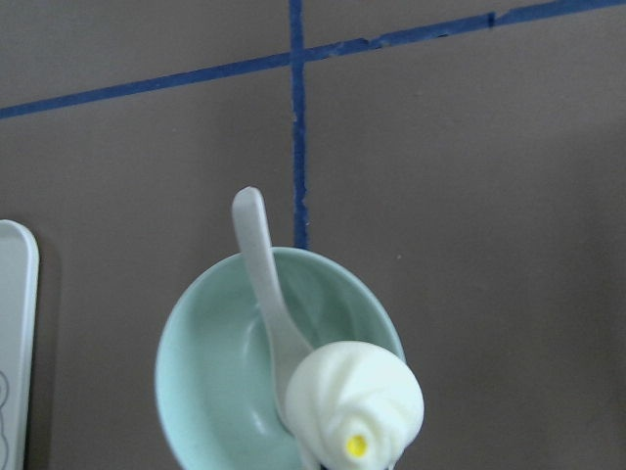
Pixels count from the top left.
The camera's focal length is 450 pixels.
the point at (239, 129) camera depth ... 13 inches
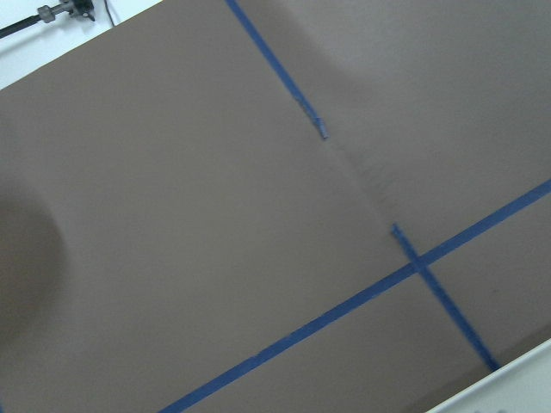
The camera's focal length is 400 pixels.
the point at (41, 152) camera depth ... 17 inches
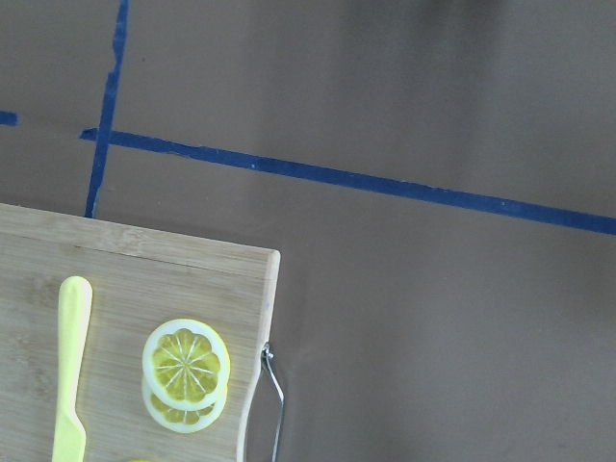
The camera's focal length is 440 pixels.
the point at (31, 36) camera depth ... 13 inches
